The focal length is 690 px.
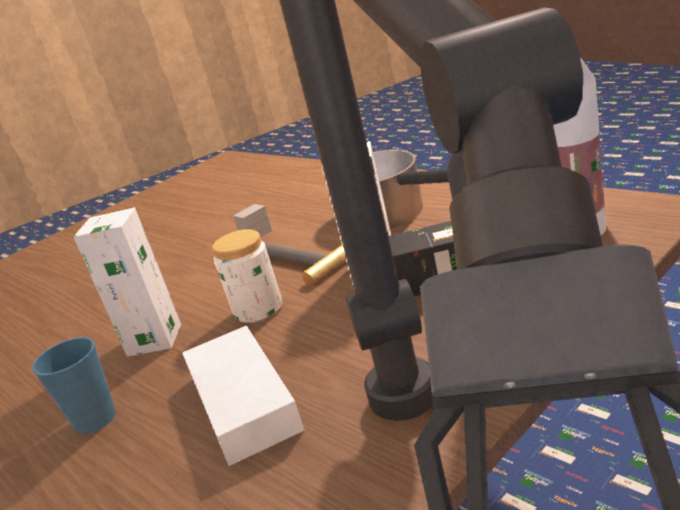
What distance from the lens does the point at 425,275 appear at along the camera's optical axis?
999 millimetres

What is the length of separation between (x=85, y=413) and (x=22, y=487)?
110mm

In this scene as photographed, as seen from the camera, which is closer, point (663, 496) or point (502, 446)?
point (663, 496)

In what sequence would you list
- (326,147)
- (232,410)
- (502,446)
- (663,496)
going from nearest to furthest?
(663,496)
(326,147)
(502,446)
(232,410)

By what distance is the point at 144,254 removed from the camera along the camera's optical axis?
1013 millimetres

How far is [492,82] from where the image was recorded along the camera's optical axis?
0.351 m

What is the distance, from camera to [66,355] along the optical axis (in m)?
0.914

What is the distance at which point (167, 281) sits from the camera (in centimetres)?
126.6

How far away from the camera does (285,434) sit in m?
0.793

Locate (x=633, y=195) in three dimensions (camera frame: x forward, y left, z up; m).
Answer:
(1.135, -0.483, 0.097)

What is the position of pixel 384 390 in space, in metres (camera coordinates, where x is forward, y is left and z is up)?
(0.779, -0.050, -0.153)

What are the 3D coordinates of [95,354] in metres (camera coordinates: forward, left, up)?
(0.880, 0.315, -0.128)

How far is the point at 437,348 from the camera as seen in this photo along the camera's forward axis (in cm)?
31.9

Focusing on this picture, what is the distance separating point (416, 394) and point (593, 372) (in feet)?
1.577

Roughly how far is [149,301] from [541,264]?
79.1cm

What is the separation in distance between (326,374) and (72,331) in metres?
0.527

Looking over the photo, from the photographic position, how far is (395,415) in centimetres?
77.2

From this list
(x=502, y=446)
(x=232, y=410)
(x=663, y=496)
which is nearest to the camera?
(x=663, y=496)

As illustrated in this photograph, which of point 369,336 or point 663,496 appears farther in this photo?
point 369,336

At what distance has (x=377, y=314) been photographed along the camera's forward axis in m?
0.729

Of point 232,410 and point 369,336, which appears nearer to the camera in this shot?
point 369,336

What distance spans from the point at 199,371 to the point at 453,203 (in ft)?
2.009

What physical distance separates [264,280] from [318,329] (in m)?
0.113
